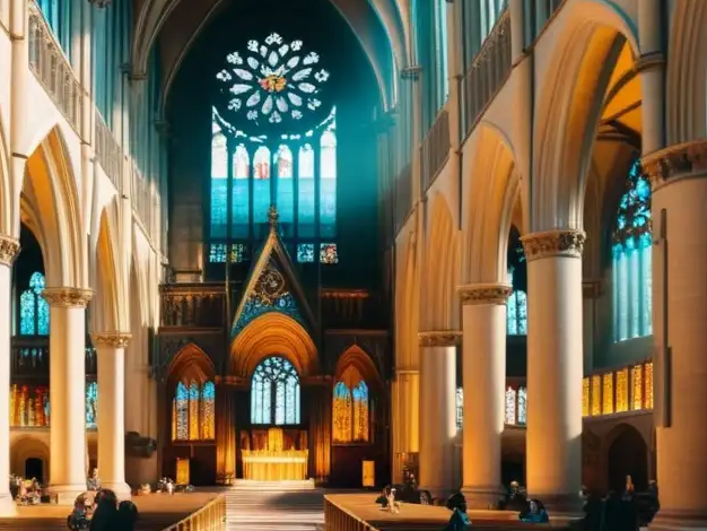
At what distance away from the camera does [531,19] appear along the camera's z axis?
2275 centimetres

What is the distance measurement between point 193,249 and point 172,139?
13.6 feet

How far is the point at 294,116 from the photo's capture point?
48.8 m

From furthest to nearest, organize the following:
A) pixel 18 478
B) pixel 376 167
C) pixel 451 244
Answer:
1. pixel 376 167
2. pixel 18 478
3. pixel 451 244

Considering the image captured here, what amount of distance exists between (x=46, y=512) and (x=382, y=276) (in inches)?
923

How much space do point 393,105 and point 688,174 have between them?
29315mm

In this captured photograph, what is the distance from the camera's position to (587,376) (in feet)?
124

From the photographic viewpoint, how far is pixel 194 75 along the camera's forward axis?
48438 millimetres

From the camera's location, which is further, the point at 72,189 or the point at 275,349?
the point at 275,349

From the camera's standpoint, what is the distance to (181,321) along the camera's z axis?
1759 inches

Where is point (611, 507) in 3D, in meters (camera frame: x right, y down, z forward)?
(2.88, 2.71, 14.86)

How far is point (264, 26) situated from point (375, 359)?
13546mm

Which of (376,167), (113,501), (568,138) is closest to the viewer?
(113,501)

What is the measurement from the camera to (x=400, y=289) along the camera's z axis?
41.7m

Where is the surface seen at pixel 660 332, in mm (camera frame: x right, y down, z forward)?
(3625, 793, 15717)

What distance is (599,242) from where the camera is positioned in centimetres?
3866

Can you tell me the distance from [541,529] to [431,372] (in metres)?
14.2

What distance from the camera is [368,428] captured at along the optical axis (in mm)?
45616

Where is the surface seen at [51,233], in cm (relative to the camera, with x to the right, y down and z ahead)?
(-655, -70, 2794)

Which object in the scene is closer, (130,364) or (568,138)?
(568,138)

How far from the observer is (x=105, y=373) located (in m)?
34.5

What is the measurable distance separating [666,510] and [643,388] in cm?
1853

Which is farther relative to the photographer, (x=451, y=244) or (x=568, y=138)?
(x=451, y=244)
